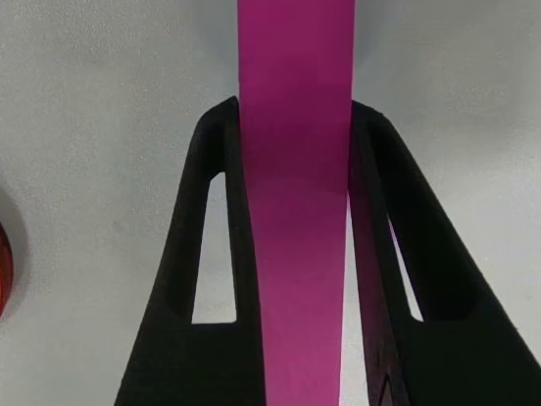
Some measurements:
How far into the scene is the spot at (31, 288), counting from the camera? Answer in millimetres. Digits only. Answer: 163
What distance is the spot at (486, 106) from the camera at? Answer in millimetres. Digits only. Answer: 133
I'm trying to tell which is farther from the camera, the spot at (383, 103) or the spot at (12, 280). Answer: spot at (12, 280)
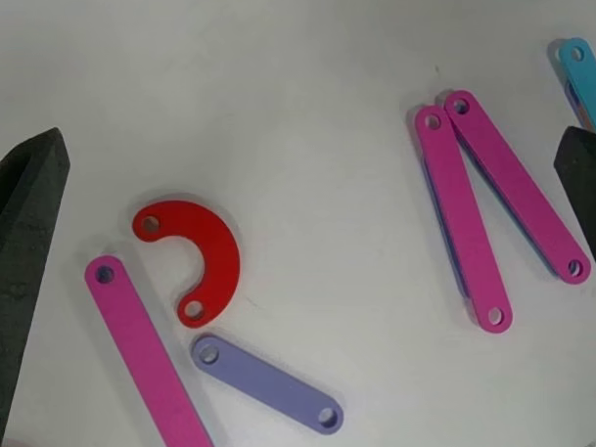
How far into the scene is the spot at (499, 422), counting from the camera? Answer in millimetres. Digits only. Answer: 363
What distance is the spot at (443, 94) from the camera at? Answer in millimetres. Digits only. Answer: 368
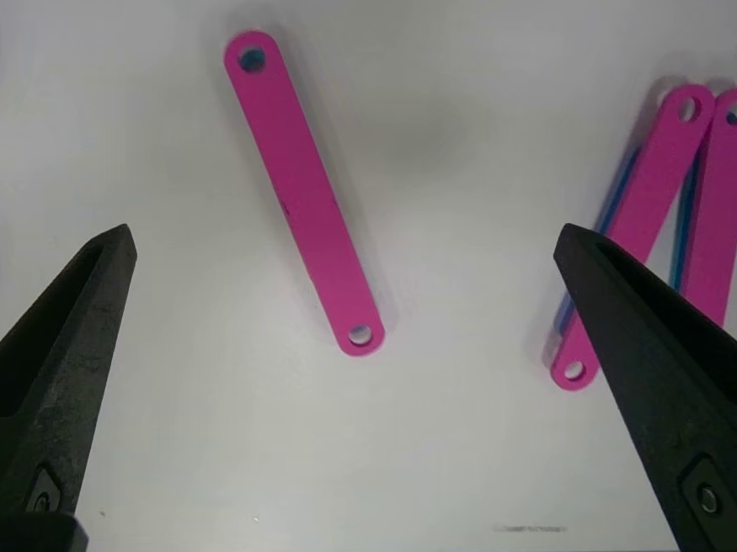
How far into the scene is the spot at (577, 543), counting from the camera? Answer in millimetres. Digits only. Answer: 290
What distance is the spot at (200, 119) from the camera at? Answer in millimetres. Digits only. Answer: 194
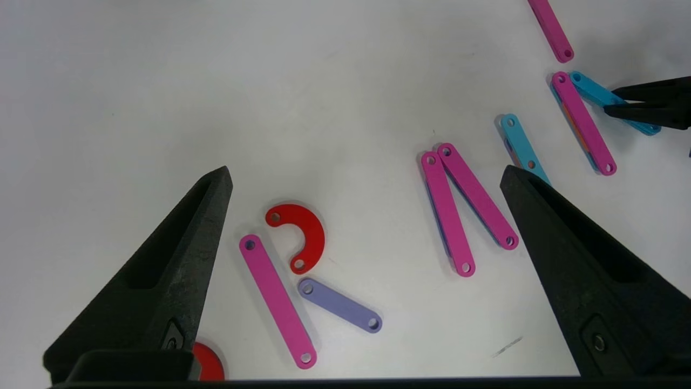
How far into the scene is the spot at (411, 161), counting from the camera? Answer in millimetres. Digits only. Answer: 361
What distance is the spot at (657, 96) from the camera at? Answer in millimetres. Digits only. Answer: 366
